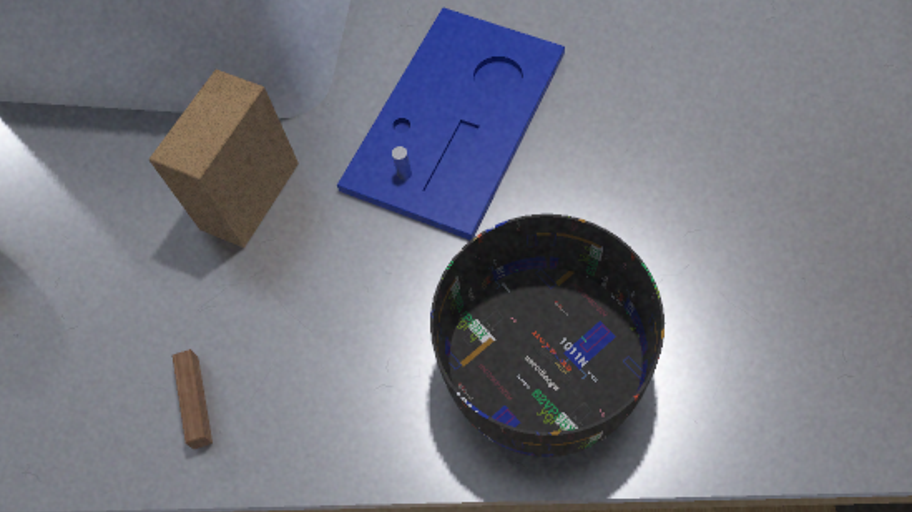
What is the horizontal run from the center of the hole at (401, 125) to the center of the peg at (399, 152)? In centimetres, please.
4.4 centimetres
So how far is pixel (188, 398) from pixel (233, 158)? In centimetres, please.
16.0 centimetres
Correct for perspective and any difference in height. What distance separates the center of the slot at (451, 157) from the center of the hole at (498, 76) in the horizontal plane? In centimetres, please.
8.5 centimetres
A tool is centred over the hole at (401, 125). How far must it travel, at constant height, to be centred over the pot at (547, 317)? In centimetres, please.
21.7 centimetres
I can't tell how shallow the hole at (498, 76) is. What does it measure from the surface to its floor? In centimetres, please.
0.8 centimetres
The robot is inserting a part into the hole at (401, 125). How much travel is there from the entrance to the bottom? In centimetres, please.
0.7 centimetres
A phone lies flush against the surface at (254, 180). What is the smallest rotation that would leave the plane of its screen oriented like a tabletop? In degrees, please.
90 degrees
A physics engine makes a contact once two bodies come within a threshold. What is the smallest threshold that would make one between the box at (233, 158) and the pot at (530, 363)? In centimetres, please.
16.5 centimetres
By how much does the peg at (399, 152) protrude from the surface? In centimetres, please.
3.0 centimetres
